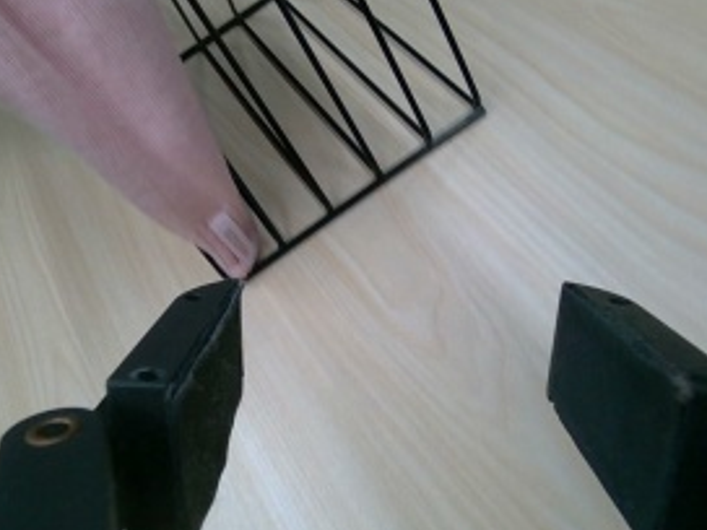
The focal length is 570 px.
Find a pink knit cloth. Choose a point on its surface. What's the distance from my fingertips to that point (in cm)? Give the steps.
Where the fingertips would meet: pixel (386, 321), depth ~ 11.2 cm
Pink knit cloth: pixel (50, 35), depth ~ 19.1 cm
Ahead = object depth - fingertip depth = 19.1 - 11.2 = 7.9 cm
Right of the fingertips ~ -10.8 cm
Down from the fingertips ~ -9.2 cm
Straight-line distance = sqrt(ahead**2 + right**2 + down**2) = sqrt(7.9**2 + (-10.8)**2 + (-9.2)**2) = 16.2 cm
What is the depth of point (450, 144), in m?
0.290
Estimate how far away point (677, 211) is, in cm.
24.0
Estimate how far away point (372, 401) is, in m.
0.243
